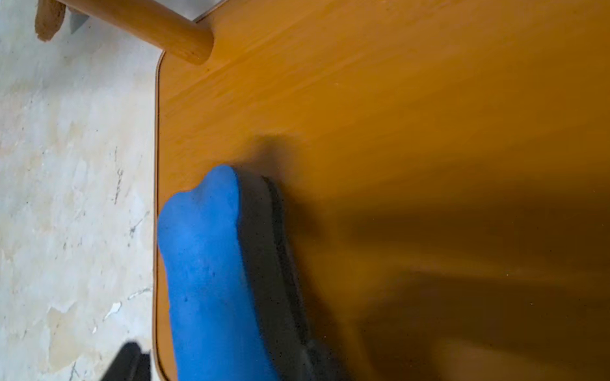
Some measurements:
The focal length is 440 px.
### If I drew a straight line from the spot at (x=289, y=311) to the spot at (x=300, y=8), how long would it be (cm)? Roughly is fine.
9

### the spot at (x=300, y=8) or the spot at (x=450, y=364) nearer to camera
spot at (x=450, y=364)

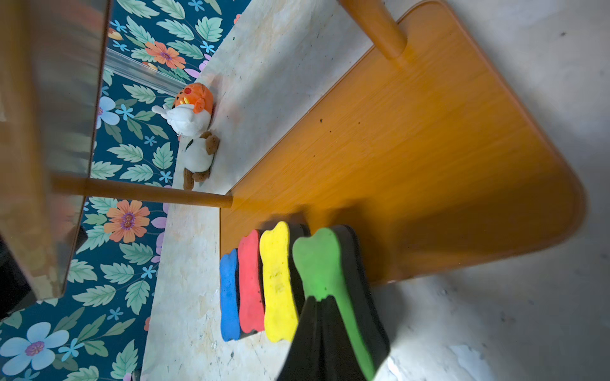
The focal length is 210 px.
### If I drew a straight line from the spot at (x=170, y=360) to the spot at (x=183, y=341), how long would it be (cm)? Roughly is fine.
7

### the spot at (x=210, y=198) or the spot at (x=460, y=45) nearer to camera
spot at (x=460, y=45)

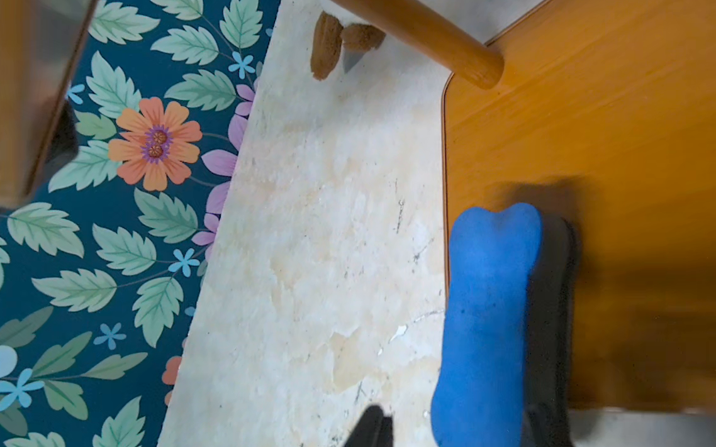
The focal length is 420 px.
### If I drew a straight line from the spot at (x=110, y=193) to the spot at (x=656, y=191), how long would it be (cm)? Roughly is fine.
59

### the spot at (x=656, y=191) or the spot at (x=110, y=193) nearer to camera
spot at (x=656, y=191)

